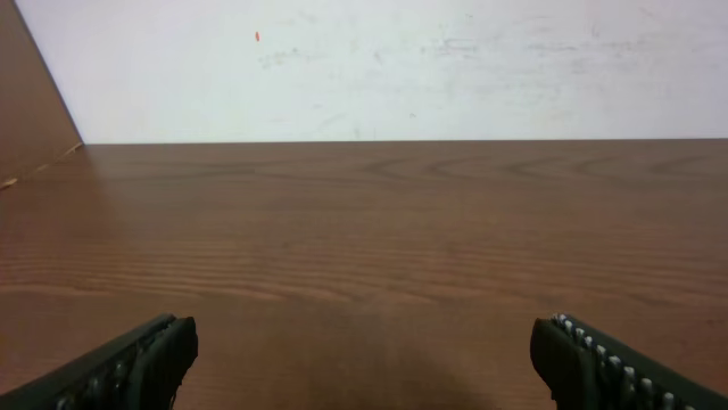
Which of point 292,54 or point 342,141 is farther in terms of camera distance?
point 342,141

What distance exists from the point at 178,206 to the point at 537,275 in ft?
1.384

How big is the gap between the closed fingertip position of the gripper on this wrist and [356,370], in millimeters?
192

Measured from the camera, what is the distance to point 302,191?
1.605ft

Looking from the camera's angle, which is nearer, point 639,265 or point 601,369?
point 601,369

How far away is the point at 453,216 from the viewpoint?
42.8 cm

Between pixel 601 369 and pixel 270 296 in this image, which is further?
pixel 270 296

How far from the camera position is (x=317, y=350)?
28.2 cm

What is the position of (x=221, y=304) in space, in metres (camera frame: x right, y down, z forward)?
(-0.129, 0.088, 0.325)

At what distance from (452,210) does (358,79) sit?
0.267 metres

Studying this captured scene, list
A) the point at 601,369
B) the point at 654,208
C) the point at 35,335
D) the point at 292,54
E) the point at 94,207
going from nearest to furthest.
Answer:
1. the point at 601,369
2. the point at 35,335
3. the point at 654,208
4. the point at 94,207
5. the point at 292,54

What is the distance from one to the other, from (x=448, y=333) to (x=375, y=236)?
0.140 m

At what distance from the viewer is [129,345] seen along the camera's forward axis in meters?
0.071

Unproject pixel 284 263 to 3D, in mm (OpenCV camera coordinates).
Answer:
(-82, 58, 368)

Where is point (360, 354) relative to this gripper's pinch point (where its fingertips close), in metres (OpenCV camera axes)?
(-0.004, 0.079, 0.183)

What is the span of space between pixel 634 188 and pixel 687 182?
0.255ft

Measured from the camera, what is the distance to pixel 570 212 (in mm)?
426

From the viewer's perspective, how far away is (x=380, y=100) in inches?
23.14

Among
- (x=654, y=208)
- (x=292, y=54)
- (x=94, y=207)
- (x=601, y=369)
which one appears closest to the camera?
(x=601, y=369)

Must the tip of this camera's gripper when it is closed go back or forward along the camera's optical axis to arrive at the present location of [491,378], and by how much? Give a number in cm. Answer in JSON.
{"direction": "forward", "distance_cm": 16.3}

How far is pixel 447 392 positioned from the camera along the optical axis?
0.824ft

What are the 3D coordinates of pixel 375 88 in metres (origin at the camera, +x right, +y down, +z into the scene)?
(0.014, -0.183, 0.579)

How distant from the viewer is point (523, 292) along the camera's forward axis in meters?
0.325

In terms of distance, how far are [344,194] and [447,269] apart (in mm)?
181

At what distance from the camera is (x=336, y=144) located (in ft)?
2.031

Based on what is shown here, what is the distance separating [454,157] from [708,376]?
1.219ft

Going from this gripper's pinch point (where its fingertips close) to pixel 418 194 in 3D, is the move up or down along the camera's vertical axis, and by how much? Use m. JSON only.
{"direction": "up", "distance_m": 0.048}
